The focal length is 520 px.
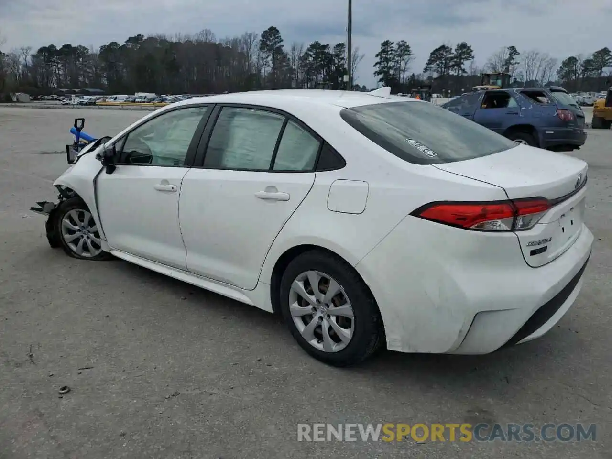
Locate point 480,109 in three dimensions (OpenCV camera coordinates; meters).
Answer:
(4.01, -2.76, 12.06)

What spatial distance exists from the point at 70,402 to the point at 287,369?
47.1 inches

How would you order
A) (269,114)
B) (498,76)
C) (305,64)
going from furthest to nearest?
(305,64), (498,76), (269,114)

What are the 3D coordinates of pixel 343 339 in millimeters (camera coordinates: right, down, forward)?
(210, 624, 2969)

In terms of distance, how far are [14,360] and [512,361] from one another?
3042 millimetres

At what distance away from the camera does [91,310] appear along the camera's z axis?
3961 mm

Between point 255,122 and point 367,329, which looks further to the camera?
point 255,122

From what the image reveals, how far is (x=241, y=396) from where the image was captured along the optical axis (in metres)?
2.84

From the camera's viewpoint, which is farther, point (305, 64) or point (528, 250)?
point (305, 64)

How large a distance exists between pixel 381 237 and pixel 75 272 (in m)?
3.24

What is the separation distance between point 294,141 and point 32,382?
206 centimetres

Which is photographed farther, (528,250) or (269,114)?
(269,114)

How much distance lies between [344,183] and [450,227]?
0.65 m

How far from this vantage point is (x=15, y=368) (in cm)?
314

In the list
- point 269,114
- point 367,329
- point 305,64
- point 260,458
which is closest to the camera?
point 260,458

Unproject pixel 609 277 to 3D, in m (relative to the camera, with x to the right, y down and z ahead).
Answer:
(2.59, 0.41, 4.47)

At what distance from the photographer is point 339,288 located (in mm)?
2895

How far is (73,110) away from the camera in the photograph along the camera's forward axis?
1794 inches

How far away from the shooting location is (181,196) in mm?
3676

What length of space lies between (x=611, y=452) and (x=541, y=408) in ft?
1.23

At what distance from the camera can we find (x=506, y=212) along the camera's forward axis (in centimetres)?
247

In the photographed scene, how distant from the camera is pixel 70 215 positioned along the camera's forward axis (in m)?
4.95

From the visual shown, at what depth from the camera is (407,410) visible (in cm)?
271
